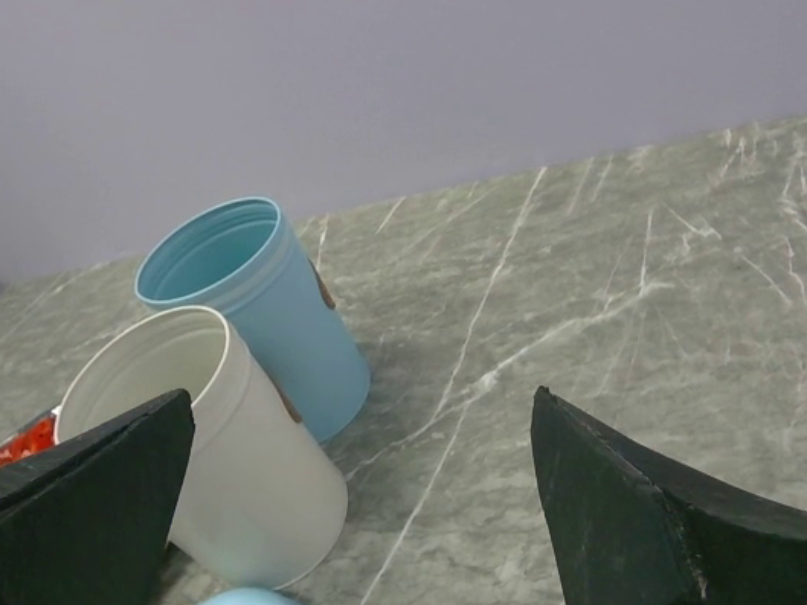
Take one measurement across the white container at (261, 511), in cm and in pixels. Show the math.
True size ~ 18.3 cm
Edges: (104, 347), (331, 545)
Size in pixels = sqrt((331 - 104)**2 + (545 - 347)**2) = 301 px
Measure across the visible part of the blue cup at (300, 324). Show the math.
True size ~ 17.8 cm
Edges: (179, 229), (369, 379)
Size in pixels = sqrt((369 - 179)**2 + (379 - 229)**2) = 242 px
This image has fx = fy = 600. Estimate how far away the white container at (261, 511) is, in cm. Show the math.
Distance = focal length * true size / size in pixels = 600 * 18.3 / 301 = 36.5 cm
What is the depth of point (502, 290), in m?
0.491
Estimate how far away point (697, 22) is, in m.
0.484
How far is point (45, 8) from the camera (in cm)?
59.2
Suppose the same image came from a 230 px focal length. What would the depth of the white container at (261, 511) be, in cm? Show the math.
Distance = focal length * true size / size in pixels = 230 * 18.3 / 301 = 14.0 cm
